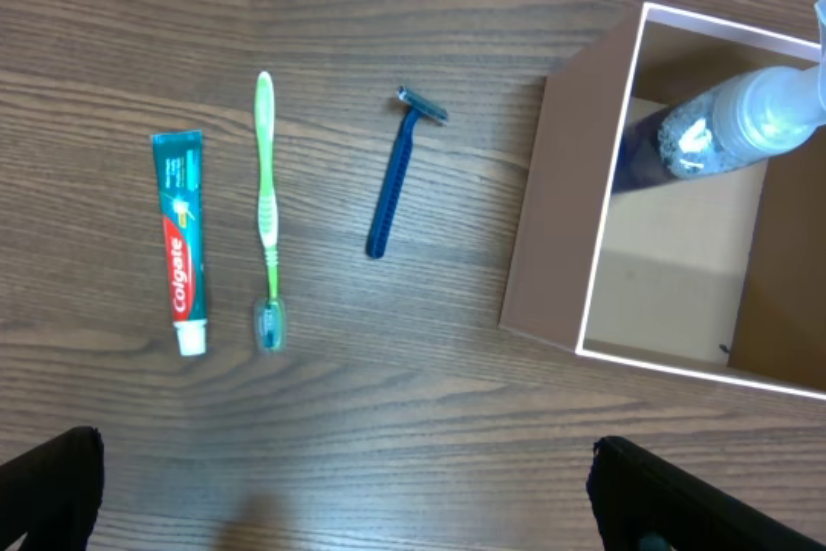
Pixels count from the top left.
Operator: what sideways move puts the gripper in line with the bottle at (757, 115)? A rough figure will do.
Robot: right 8 inches
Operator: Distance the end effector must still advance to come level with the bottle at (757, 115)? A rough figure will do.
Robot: about 7 inches
